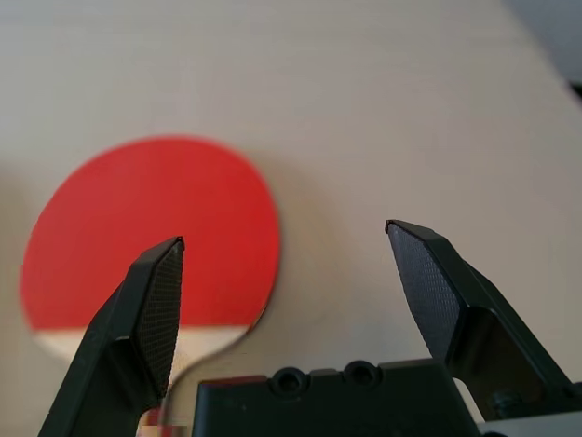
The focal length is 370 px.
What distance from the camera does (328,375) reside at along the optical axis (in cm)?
6.4

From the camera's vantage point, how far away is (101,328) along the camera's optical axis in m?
0.079

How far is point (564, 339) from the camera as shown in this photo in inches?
8.83

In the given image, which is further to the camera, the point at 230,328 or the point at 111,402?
the point at 230,328

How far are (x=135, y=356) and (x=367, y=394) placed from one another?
51 mm

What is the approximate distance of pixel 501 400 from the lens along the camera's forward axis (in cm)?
6.8

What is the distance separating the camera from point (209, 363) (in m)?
0.197

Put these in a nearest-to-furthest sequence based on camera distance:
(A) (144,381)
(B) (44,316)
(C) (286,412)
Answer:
(C) (286,412), (A) (144,381), (B) (44,316)

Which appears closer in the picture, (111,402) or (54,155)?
(111,402)

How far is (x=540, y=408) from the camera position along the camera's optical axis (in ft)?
0.208

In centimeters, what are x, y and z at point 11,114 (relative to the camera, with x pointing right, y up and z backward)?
(-19.8, 7.4, -25.5)

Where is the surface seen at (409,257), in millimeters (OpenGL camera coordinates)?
(36, -12, -114)

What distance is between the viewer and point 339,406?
0.192 ft

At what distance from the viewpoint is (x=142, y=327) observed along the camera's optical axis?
82mm

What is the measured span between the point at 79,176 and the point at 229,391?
0.741ft

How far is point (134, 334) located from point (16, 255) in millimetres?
183

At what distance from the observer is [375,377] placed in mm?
62

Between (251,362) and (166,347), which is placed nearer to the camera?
(166,347)

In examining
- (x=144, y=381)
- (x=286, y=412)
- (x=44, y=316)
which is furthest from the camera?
(x=44, y=316)

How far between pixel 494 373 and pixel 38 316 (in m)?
0.216

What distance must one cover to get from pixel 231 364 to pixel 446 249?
14.2cm

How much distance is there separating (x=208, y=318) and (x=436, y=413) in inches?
6.54

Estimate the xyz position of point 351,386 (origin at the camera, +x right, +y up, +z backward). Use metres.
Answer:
(0.010, -0.028, -0.062)
